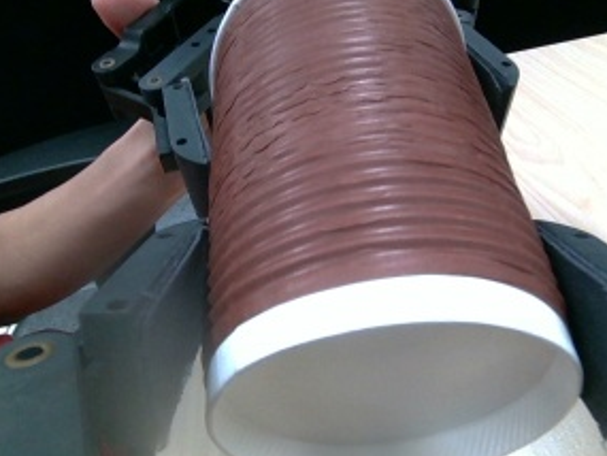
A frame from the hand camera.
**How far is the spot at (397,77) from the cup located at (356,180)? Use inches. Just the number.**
1.1

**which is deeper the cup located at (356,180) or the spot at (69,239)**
spot at (69,239)

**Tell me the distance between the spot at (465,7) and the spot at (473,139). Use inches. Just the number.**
4.4

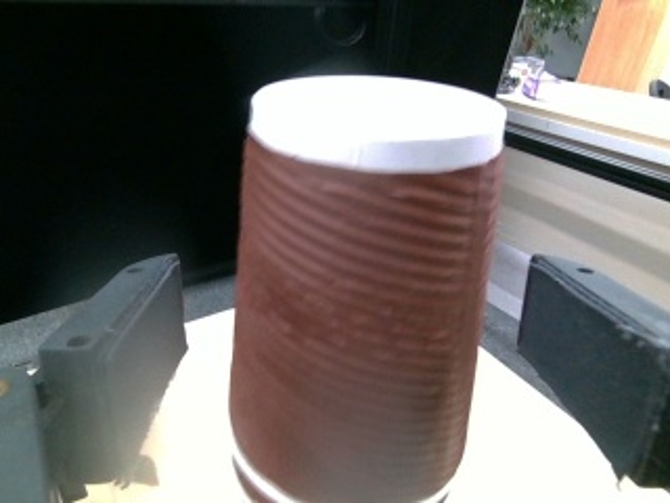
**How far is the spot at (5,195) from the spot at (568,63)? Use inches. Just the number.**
174.9

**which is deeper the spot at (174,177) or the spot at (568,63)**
spot at (568,63)

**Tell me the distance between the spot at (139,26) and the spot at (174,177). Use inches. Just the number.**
15.1

